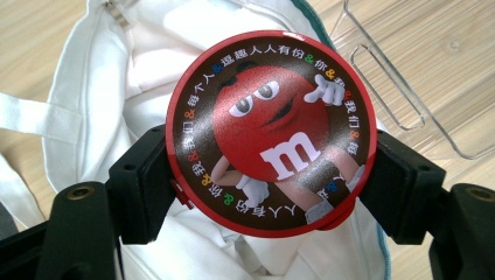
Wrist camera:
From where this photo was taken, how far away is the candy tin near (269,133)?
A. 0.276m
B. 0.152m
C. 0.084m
C. 0.084m
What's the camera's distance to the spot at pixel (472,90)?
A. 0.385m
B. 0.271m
B. 0.271m
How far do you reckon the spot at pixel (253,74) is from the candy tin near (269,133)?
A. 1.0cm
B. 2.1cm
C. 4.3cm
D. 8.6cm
B. 2.1cm
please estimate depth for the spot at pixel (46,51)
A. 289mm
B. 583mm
A. 289mm
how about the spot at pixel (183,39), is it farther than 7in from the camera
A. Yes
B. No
A. Yes
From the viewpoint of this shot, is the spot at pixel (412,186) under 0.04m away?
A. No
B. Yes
A. No
